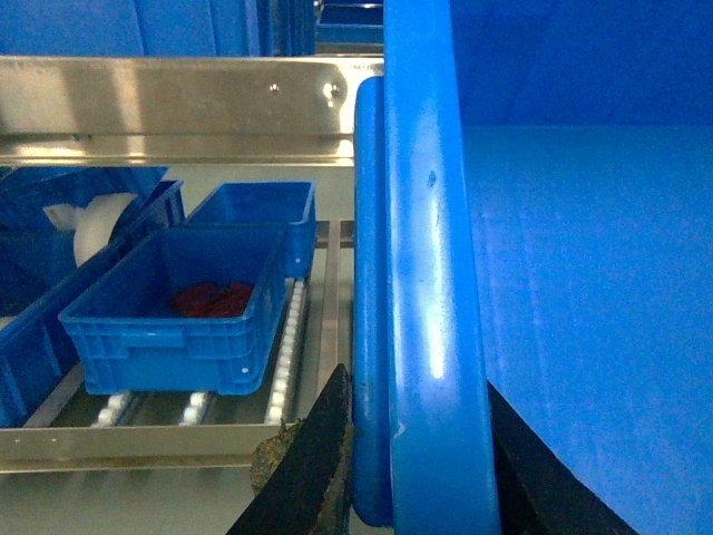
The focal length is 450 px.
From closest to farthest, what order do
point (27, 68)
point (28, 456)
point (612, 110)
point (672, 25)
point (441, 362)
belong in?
point (441, 362), point (672, 25), point (612, 110), point (27, 68), point (28, 456)

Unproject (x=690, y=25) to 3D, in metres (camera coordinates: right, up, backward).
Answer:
(0.145, 0.113, -0.203)

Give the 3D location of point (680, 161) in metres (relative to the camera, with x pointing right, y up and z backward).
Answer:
(0.192, 0.071, -0.276)

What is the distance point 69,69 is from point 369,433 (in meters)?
0.49

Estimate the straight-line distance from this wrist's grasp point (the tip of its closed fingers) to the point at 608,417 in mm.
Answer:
170

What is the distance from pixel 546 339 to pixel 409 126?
0.18 meters

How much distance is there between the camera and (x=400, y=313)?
0.253 feet

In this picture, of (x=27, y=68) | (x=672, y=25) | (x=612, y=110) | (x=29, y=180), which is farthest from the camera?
(x=29, y=180)

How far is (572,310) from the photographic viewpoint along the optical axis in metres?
0.25

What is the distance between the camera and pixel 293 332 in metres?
1.02

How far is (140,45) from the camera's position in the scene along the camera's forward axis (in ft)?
1.48

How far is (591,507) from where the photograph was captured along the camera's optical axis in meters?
0.06

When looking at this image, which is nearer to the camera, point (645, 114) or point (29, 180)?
point (645, 114)

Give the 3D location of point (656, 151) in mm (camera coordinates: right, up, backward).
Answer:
(178, 78, -277)

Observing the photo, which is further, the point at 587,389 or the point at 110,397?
the point at 110,397

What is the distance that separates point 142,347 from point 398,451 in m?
0.83

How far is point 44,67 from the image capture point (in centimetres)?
41.8

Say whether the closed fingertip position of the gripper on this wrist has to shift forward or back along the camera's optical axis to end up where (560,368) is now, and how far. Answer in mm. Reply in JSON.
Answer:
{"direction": "forward", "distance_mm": 132}

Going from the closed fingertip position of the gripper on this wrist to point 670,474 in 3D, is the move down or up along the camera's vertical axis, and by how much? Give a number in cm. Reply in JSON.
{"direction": "down", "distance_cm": 7.1}

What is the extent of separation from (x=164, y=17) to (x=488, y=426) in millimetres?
509

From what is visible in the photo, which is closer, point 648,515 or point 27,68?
point 648,515

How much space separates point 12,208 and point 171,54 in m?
0.89

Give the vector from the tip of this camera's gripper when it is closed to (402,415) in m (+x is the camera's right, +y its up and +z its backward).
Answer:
(-0.003, 0.001, 0.031)

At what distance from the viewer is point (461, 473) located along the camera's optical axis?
0.07 meters

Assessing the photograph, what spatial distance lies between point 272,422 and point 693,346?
2.276 feet

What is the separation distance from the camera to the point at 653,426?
221 mm

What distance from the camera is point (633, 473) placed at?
8.30 inches
